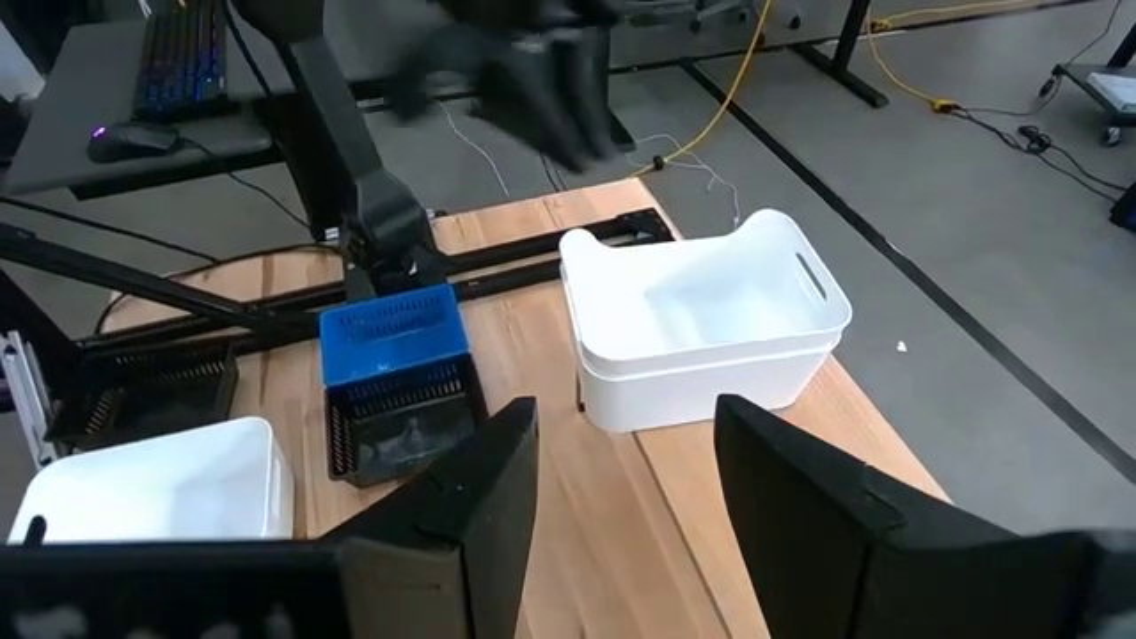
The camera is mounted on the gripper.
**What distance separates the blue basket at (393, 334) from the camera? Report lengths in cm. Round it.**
~68 cm

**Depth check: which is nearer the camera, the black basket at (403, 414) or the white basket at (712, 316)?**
the white basket

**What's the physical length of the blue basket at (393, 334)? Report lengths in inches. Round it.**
~6 in

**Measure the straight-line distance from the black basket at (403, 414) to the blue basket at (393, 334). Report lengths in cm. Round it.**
~10 cm

